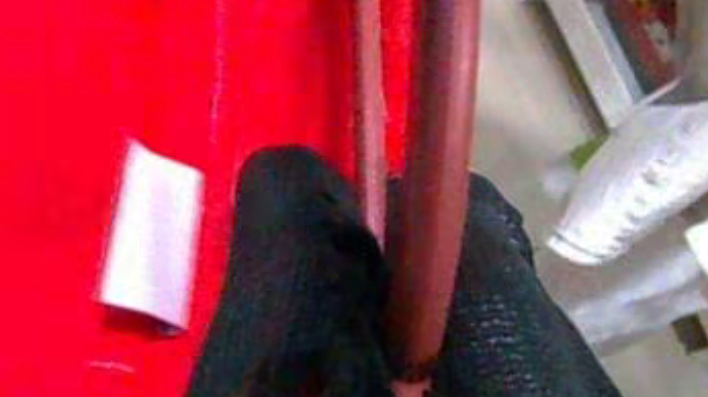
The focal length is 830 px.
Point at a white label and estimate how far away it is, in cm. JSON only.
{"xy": [158, 207], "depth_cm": 16.0}
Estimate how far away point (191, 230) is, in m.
0.163
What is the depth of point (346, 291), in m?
0.062
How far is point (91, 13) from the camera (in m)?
0.160
